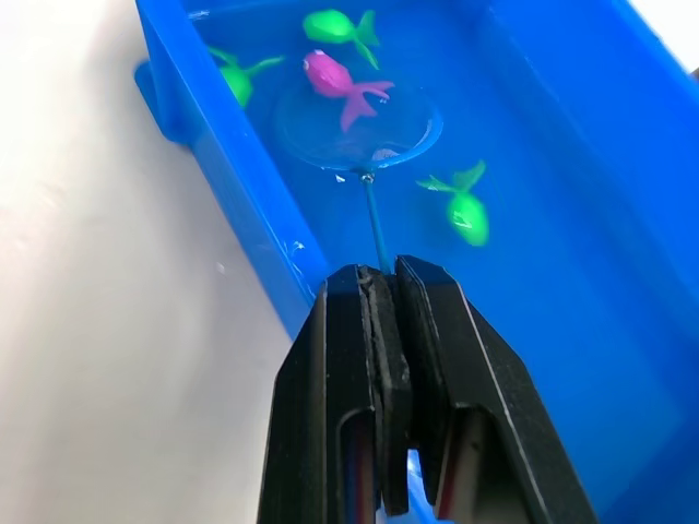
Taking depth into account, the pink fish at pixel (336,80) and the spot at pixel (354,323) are 14.2 centimeters apart.
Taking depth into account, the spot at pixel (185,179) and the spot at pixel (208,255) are 3.5 centimeters apart.
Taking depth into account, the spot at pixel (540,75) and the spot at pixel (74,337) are 24.3 centimeters apart.
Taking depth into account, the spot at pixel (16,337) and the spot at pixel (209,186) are 8.6 centimeters apart.
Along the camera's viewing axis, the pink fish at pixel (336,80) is 17.9 centimeters out.
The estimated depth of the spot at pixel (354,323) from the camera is 6.6 centimeters.
